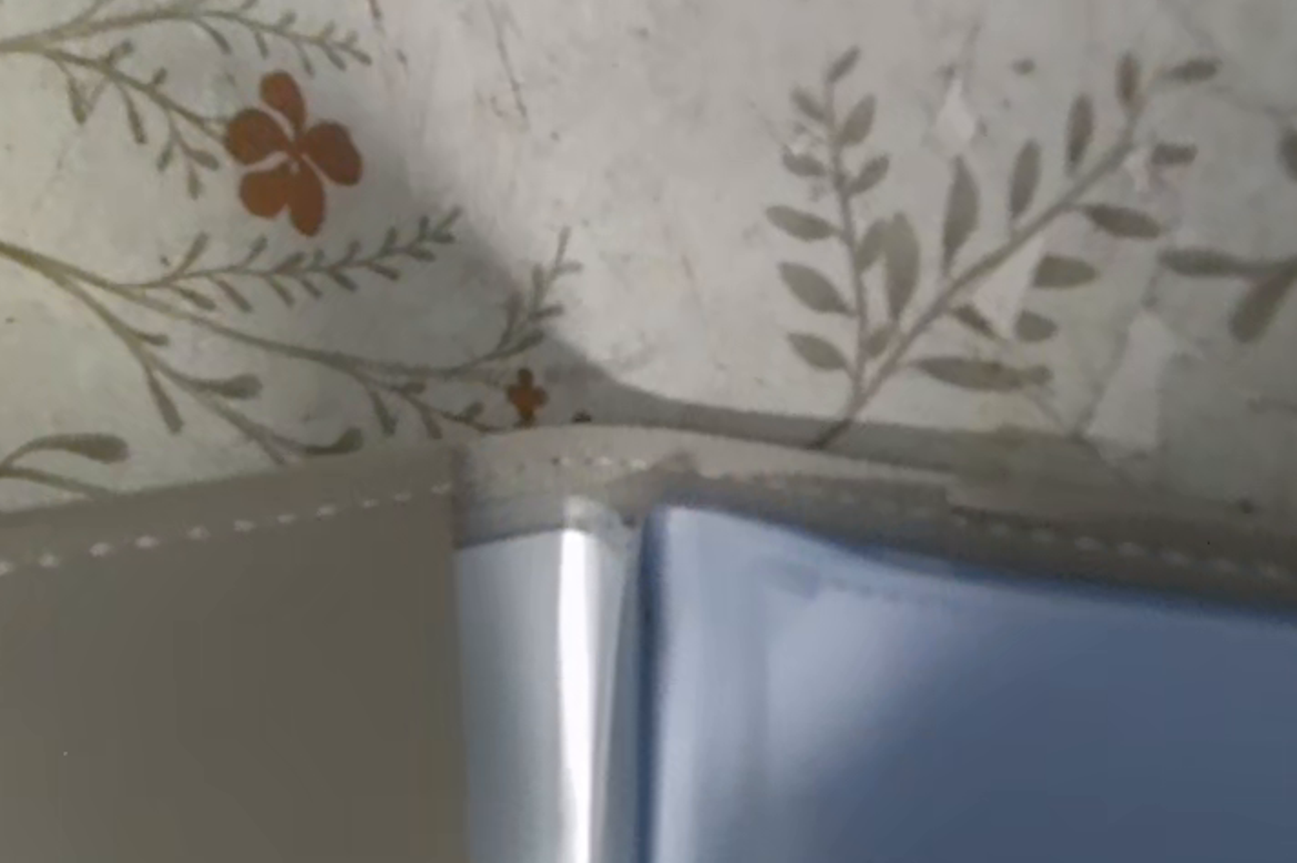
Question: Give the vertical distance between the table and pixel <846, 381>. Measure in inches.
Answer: 0.0 inches.

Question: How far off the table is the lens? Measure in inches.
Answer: 3.7 inches.

